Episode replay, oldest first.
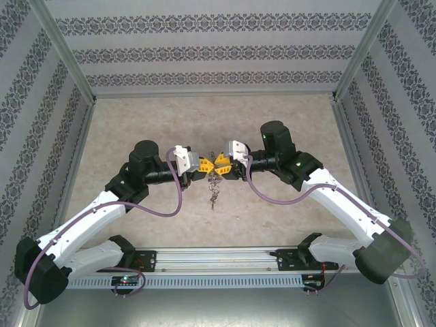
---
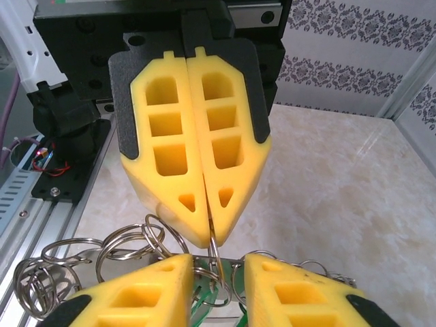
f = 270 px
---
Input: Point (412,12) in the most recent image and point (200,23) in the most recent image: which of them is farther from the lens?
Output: point (412,12) in the most recent image
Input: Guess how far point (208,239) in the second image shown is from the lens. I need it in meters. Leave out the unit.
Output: 0.085
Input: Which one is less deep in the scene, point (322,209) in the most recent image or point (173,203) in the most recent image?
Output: point (173,203) in the most recent image
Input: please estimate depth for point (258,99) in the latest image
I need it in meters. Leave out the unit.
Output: 0.092
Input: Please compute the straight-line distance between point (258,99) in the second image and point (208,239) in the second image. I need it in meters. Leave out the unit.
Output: 0.050
